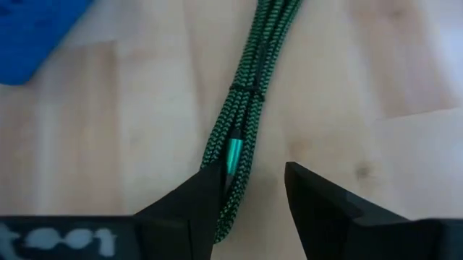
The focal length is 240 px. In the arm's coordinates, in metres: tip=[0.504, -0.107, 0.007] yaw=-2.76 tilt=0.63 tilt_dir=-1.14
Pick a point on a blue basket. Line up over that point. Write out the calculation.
Blue basket: pixel (37, 21)
Going straight down, the gripper lands at: (254, 174)
Error right in the picture ≈ -0.111 m
Error up in the picture ≈ 0.076 m
Picture right, in the arm's axes = (cos(yaw), sin(yaw)) = (cos(-2.76), sin(-2.76)) = (-0.928, -0.372)
Picture up, in the arm's axes = (-sin(yaw), cos(yaw)) = (0.372, -0.928)
Move = error right × picture right + error up × picture up = -0.111 × (-0.928, -0.372) + 0.076 × (0.372, -0.928) = (0.131, -0.029) m
Target = tip + move = (0.504, -0.107) + (0.131, -0.029) = (0.635, -0.136) m
Length of the move = √(0.131² + (-0.029)²) = 0.134 m
Lined up to begin with (within 0.02 m)? 0.134 ≥ 0.02, so no
